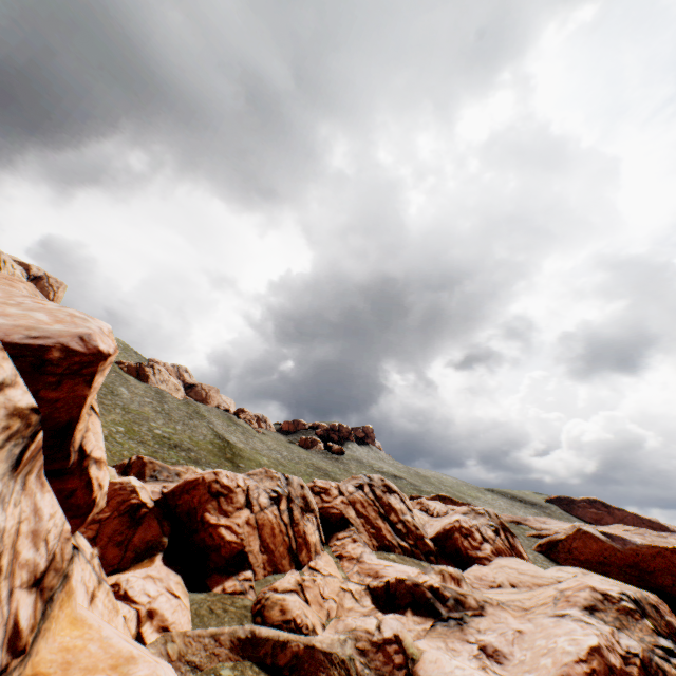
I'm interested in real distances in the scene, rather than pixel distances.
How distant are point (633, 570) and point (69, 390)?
216ft

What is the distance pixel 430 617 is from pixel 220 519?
16.8 metres

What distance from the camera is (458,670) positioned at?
57.3 ft

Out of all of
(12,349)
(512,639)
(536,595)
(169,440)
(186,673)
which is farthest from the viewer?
(169,440)

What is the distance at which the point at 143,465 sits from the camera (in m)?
34.8

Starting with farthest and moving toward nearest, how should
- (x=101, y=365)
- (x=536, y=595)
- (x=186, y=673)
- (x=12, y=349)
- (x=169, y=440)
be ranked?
(x=169, y=440), (x=536, y=595), (x=186, y=673), (x=101, y=365), (x=12, y=349)

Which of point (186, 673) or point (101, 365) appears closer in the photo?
point (101, 365)

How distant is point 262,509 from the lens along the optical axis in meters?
28.5

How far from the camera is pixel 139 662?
834 centimetres

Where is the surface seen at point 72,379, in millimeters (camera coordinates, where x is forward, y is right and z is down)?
(11117, -8737, 1372)

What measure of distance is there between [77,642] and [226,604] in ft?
53.1

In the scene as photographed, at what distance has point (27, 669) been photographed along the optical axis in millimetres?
7246

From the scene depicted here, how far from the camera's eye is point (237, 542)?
82.3ft

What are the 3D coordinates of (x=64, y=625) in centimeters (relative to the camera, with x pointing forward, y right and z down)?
(855, -690, 728)

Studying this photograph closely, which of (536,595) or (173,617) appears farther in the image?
(536,595)

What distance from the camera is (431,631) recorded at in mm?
22703

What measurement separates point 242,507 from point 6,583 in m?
22.8

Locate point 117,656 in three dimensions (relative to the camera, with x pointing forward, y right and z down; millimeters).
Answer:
(8305, -5411, 7825)

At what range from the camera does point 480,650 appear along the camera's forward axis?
20.2m

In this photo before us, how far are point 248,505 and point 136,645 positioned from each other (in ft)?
63.0

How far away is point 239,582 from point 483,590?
2331cm

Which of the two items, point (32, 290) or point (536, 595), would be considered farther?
point (536, 595)

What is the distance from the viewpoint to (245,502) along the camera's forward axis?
28.5 m
